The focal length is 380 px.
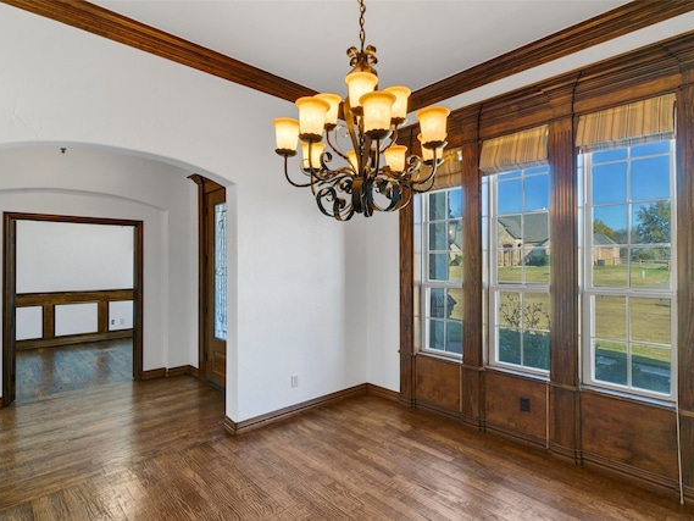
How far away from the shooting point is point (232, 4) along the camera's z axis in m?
2.58

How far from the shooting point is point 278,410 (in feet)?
12.5

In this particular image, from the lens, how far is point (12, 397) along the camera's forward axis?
4329 mm

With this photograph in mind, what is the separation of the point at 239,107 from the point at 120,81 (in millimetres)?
1004

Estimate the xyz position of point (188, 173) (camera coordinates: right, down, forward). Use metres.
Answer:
(-2.31, -1.26, 5.47)

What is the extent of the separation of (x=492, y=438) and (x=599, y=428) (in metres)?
0.89

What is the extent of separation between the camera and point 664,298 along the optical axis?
8.87 feet

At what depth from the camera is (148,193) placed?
528 centimetres

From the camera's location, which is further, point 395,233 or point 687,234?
point 395,233

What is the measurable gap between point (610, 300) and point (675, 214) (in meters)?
0.75

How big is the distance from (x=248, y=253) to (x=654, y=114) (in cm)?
338

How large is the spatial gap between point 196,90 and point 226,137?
1.44ft

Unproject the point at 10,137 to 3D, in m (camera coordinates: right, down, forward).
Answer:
(-2.19, -0.80, 2.44)

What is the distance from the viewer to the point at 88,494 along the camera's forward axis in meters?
2.59

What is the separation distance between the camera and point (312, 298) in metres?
4.13

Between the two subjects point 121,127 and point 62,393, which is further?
point 62,393

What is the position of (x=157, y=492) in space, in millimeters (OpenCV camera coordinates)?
(-1322, 1620, 2620)

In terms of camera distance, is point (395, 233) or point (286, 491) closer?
point (286, 491)

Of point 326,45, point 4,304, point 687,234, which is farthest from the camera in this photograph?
point 4,304

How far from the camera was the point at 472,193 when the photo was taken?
3649 millimetres

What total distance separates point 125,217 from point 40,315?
4.27 m

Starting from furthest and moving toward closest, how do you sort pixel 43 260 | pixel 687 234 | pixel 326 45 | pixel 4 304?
pixel 43 260
pixel 4 304
pixel 326 45
pixel 687 234

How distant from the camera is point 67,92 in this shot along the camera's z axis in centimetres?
264
